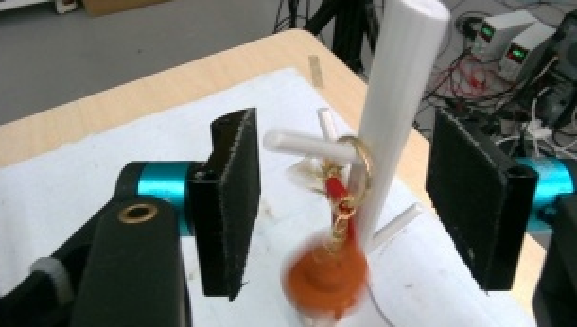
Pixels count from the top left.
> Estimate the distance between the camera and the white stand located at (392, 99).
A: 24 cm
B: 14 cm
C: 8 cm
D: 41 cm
B
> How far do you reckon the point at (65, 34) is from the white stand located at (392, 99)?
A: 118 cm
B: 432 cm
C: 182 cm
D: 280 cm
C
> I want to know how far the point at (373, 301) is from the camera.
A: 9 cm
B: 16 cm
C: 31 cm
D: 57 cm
C
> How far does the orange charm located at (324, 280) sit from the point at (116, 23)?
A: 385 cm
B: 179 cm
B
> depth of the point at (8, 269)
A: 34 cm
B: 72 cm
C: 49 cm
A
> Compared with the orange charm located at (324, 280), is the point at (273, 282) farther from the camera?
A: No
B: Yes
B
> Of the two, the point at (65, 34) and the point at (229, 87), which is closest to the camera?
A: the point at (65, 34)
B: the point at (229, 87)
B
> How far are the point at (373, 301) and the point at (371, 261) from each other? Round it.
4 cm.
